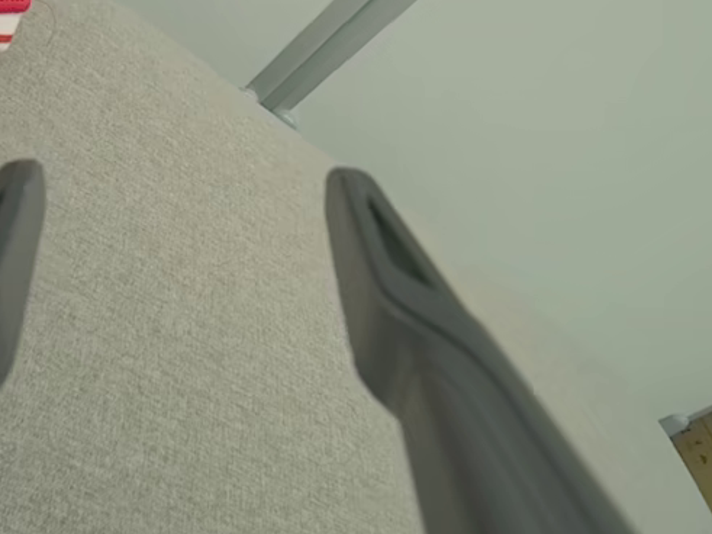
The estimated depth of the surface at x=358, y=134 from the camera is 858 millimetres.
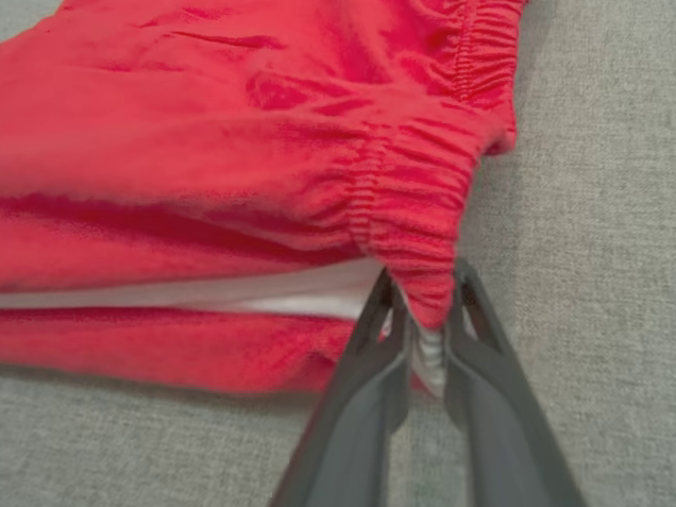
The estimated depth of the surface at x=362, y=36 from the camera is 155 millimetres.
